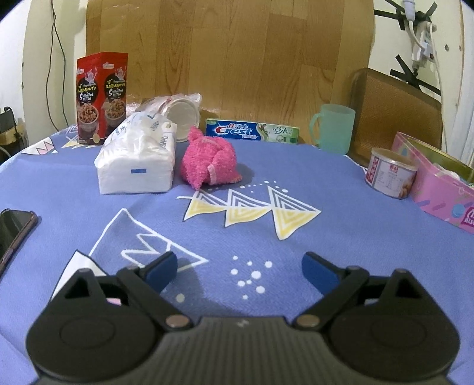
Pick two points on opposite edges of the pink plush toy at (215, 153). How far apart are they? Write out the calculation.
True size: about 5.8 cm
Opposite edges: (181, 161), (234, 150)
Size in pixels = sqrt((234 - 181)^2 + (161 - 150)^2) = 54 px
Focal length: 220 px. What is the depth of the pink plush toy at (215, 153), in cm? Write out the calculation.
Depth = focal length * true size / size in pixels = 220 * 5.8 / 54 = 23.6 cm
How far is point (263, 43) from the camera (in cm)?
40.6
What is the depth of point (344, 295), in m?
0.07
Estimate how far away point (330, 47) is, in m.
0.40
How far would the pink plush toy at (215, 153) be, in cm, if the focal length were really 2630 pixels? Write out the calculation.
Depth = focal length * true size / size in pixels = 2630 * 5.8 / 54 = 282.5 cm
